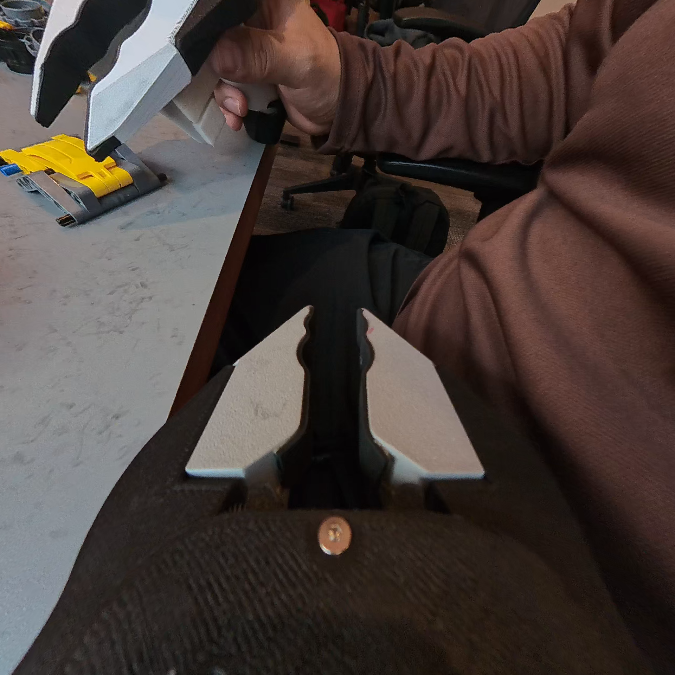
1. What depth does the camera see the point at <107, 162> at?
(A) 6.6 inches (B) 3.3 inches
A
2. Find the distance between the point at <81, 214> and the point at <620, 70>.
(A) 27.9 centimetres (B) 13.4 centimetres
A
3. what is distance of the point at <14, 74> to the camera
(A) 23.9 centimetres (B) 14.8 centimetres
A
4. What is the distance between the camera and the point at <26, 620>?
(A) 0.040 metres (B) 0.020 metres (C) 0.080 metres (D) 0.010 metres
C
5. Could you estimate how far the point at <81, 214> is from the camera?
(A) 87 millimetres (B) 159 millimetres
B
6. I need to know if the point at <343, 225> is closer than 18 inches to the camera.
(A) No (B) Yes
A
